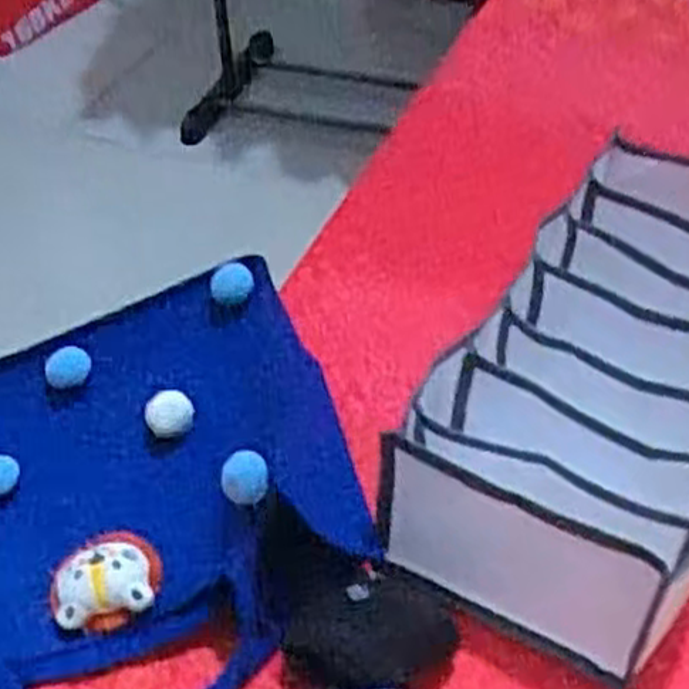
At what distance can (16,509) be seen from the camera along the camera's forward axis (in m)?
0.655

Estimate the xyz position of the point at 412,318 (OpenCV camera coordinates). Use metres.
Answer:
(0.052, -0.019, 0.796)

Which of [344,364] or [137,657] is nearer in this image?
[137,657]

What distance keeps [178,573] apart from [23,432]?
151 millimetres

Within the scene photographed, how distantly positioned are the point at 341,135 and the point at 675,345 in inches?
50.24

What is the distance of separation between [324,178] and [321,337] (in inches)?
44.86

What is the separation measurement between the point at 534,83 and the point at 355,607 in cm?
74.2

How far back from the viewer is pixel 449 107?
1.074 metres

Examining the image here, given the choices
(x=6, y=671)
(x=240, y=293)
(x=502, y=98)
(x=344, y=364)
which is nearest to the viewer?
(x=6, y=671)

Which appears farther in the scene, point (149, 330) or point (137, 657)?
point (149, 330)

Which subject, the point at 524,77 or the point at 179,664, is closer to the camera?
the point at 179,664

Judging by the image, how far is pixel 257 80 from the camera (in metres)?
1.780

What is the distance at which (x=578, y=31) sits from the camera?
122.0 centimetres

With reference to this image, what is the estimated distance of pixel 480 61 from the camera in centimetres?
114.4

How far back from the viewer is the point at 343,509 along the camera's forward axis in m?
0.602

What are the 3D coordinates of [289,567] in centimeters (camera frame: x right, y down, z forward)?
(-3.1, 12.5, 59.7)

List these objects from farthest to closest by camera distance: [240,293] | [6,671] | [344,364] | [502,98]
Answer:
1. [502,98]
2. [344,364]
3. [240,293]
4. [6,671]

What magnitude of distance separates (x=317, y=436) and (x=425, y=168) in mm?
479

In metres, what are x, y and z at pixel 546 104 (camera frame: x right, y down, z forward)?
(0.223, -0.265, 1.152)

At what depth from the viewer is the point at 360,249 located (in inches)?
33.39

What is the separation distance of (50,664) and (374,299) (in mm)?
352

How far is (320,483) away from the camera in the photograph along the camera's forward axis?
0.611m

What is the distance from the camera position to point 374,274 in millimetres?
825
